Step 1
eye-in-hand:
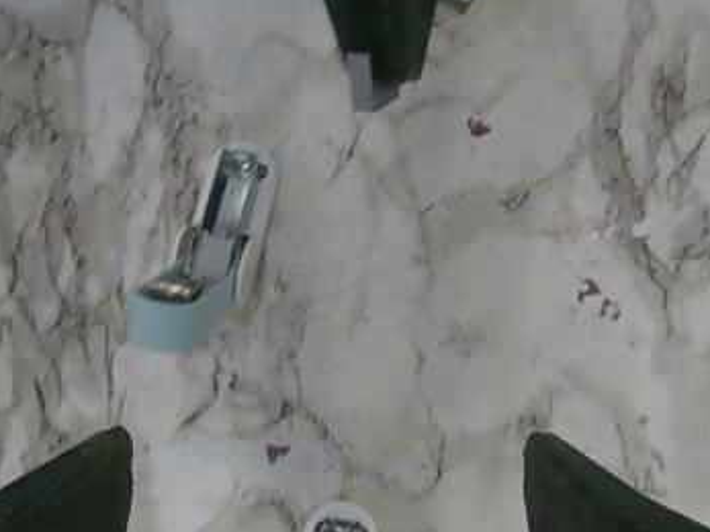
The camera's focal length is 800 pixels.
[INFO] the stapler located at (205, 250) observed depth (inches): 11.8
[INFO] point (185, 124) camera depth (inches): 13.2
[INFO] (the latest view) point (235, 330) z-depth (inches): 12.3
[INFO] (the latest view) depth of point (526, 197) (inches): 12.8
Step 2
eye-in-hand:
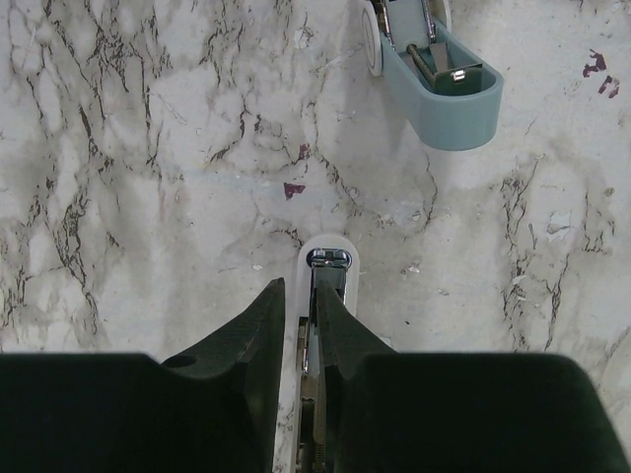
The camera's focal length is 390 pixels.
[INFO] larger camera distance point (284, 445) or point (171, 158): point (284, 445)
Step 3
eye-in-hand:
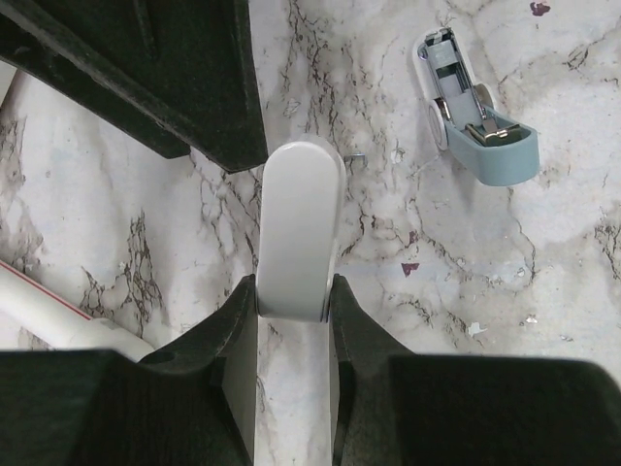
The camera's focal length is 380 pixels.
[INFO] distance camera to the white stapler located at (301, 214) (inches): 4.4
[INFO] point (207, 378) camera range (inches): 2.5
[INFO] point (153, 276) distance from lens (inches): 9.5
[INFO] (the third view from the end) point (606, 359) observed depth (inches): 12.1
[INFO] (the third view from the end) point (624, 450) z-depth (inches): 11.8
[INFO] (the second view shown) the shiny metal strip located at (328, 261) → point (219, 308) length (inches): 2.4
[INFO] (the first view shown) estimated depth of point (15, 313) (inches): 12.3
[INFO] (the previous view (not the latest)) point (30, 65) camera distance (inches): 6.3
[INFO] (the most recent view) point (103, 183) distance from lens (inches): 10.0
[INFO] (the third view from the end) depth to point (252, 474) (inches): 11.7
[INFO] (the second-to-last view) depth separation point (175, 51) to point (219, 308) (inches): 0.9
